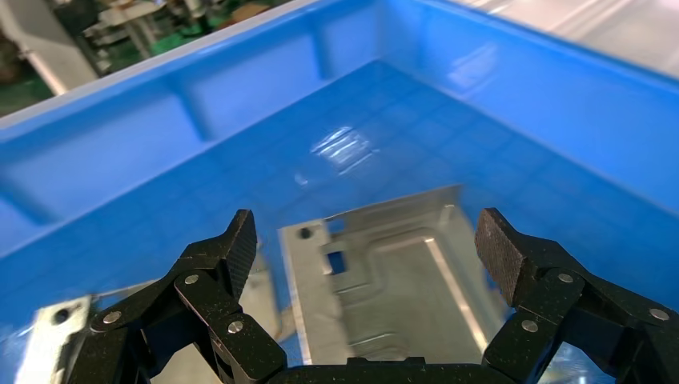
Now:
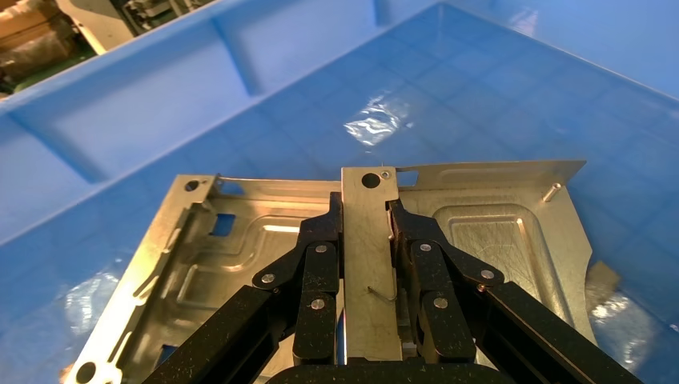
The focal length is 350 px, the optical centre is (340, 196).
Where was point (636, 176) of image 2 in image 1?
[529, 215]
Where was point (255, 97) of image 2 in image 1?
[207, 142]
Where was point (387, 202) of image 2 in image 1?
[320, 247]
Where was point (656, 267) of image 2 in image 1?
hidden
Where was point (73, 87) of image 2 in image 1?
[26, 137]
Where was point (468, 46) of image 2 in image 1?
[400, 99]
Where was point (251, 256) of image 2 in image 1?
hidden
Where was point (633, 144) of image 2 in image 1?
[528, 188]
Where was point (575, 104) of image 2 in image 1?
[484, 153]
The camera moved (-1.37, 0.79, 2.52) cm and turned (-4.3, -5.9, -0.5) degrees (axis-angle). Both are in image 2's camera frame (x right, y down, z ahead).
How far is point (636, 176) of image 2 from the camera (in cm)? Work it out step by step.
Same point in image 1: (529, 215)
Lens distortion: small
Without the rotation = (529, 215) rotated by (4.3, 5.9, 0.5) degrees = (578, 191)
Parallax in x = 578 − 636 = -58 px
Pixels from centre = 578 − 340 = 238 px
Depth = (focal length × move right − pixels from centre × move ahead) / parallax = (350 × (-1.37) − 238 × 2.52) / (-58) = (-479.5 − 599.76) / (-58) = -1079.26 / (-58) = 18.6 cm
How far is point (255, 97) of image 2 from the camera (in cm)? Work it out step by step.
Same point in image 1: (207, 142)
Lens distortion: small
Without the rotation = (207, 142) rotated by (4.3, 5.9, 0.5) degrees = (246, 116)
Parallax in y = 116 − 97 = 19 px
Pixels from centre = 116 − 196 = -80 px
Depth = (focal length × move down − pixels from centre × move ahead) / parallax = (350 × 0.79 − (-80) × 2.52) / 19 = (276.5 − (-201.6)) / 19 = 478.1 / 19 = 25.2 cm
